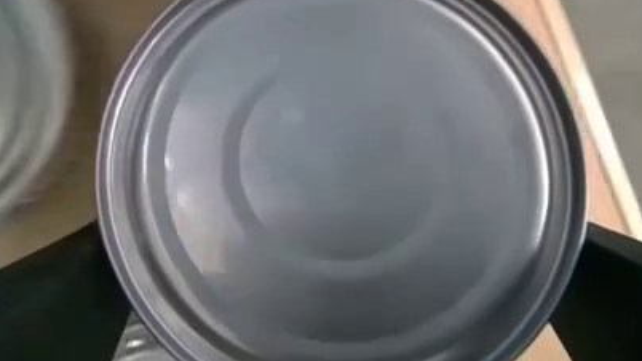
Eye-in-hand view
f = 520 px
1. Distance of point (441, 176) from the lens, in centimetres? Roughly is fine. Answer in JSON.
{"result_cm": 9}
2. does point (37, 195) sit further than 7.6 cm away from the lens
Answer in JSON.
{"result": true}
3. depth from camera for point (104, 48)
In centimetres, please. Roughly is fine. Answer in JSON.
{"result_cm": 15}
